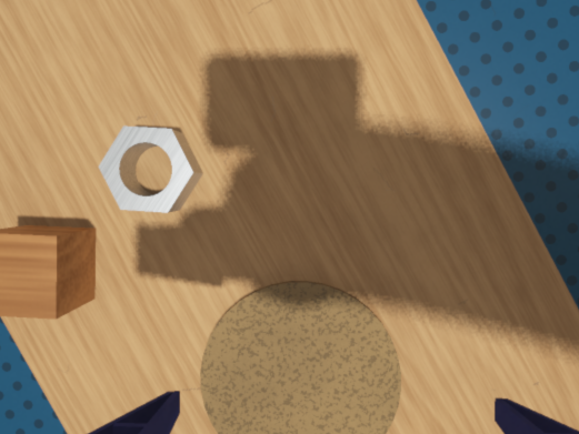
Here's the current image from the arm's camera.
The estimated depth of the cube at pixel (33, 271) from the camera is 20.1 cm.
From where the picture was taken, the coaster at pixel (300, 380) is about 23.2 cm away.
The distance from the camera to the nut at pixel (128, 159) is 22.0 cm.
From the viewpoint of this photo, the spot at pixel (221, 365) is 23.3 cm away.
Between the coaster at pixel (300, 380) and the nut at pixel (128, 159), the distance is 13.8 cm.
Relative to the camera, the spot at pixel (126, 353) sits at a depth of 23.9 cm.
The z-distance from the camera to the spot at pixel (135, 302) is 23.7 cm.
